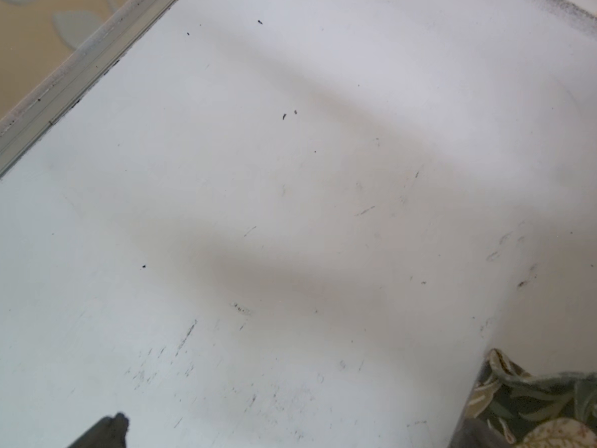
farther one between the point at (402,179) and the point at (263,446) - The point at (402,179).
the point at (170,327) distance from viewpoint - 0.186 m.
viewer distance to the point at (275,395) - 0.180 m.
